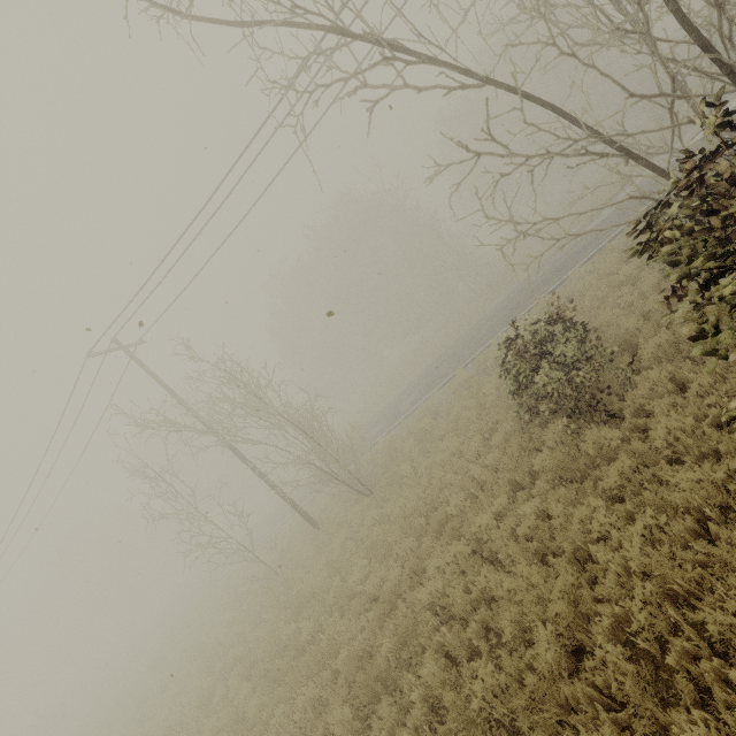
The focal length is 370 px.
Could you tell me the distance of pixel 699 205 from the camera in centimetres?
462

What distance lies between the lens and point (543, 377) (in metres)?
7.14

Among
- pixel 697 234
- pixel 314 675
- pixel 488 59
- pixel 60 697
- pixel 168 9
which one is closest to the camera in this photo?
pixel 697 234

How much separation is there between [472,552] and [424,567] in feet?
4.58

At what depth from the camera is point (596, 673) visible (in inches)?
164

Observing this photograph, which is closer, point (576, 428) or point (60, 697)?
point (576, 428)

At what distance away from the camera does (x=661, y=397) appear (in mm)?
6551

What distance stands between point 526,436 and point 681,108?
2894cm

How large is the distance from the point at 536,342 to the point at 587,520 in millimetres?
3496

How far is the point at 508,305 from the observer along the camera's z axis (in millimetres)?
20156

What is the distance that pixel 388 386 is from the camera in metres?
34.1

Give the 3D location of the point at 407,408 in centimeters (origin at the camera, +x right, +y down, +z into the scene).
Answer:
(225, 231, 2083)

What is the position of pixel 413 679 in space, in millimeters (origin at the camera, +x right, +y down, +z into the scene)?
(730, 4999, 5914)

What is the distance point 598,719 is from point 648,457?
11.8 feet

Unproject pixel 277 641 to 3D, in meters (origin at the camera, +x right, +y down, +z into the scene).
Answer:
(-2.73, 8.27, 11.14)

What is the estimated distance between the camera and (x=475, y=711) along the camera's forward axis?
4.90 metres

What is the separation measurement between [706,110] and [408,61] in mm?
22771

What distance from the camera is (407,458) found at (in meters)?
14.5

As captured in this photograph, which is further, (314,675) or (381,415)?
(381,415)

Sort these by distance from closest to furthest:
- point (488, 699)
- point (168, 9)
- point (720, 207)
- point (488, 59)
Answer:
1. point (720, 207)
2. point (488, 699)
3. point (168, 9)
4. point (488, 59)

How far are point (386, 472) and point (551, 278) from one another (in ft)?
39.3

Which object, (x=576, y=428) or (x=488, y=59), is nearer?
(x=576, y=428)
